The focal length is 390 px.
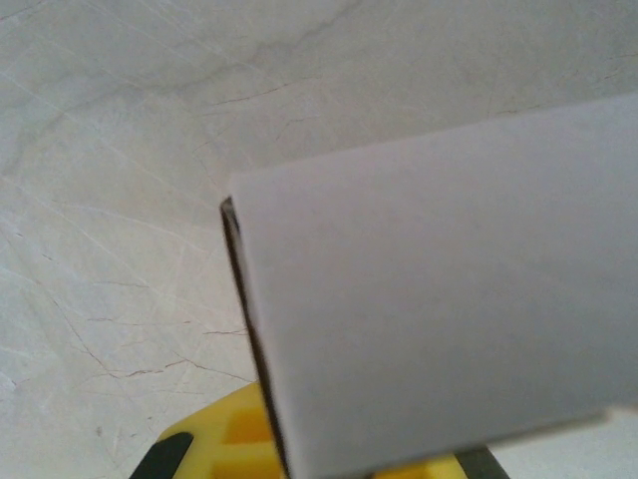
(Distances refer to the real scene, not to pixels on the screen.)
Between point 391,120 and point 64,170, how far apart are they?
0.14 m

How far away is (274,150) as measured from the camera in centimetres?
16.2

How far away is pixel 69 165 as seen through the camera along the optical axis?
167mm

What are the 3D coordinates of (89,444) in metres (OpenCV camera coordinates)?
(-0.105, 0.095, 0.181)

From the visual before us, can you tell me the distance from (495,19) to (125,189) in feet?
0.54

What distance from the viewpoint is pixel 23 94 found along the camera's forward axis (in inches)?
6.50

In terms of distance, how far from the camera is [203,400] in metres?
0.17

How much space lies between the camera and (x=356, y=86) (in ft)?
0.52

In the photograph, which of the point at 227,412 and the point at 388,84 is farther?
the point at 388,84

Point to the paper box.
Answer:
(440, 299)

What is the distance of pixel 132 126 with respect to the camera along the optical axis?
0.16 metres

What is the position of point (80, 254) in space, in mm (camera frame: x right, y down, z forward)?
(-103, 6, 171)

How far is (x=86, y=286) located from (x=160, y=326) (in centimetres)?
3.8

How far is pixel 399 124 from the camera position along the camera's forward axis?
15.8 cm

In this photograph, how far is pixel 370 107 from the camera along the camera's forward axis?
6.20 inches

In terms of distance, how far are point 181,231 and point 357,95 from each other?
0.303ft

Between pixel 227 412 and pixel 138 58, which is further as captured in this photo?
pixel 138 58

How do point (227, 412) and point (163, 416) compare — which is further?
point (163, 416)
